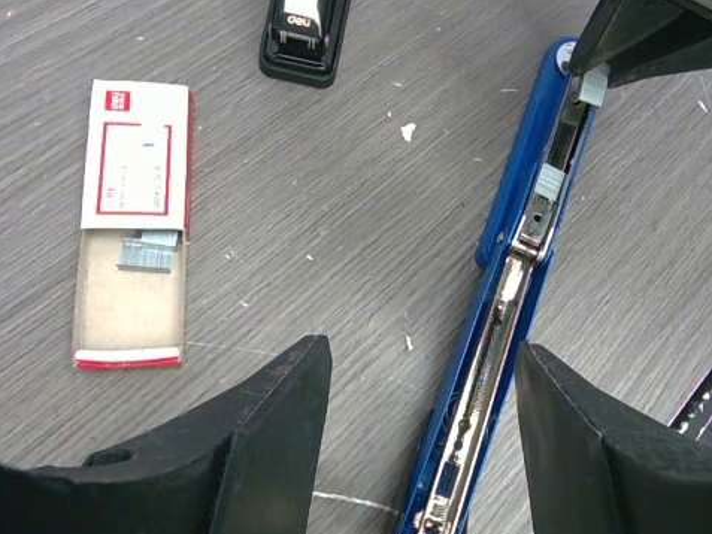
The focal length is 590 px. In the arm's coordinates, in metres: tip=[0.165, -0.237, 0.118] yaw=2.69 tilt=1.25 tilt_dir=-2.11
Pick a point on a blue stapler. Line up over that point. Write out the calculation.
Blue stapler: at (515, 245)
Going straight down, the gripper lands at: (361, 410)
Offset right in the picture ≈ 0.060 m
Offset up in the picture ≈ 0.070 m
Picture right, in the arm's axes = (cos(yaw), sin(yaw)) = (cos(2.69), sin(2.69)) = (-0.900, 0.436)
Picture up, in the arm's axes = (-sin(yaw), cos(yaw)) = (-0.436, -0.900)
Move = offset right × picture right + offset up × picture up = 0.060 × (-0.900, 0.436) + 0.070 × (-0.436, -0.900) = (-0.085, -0.037) m
New position = tip + move = (0.165, -0.237) + (-0.085, -0.037) = (0.080, -0.274) m
Distance to move = √((-0.085)² + (-0.037)²) = 0.093 m
Lined up to begin with (within 0.02 m)? 0.093 ≥ 0.02, so no
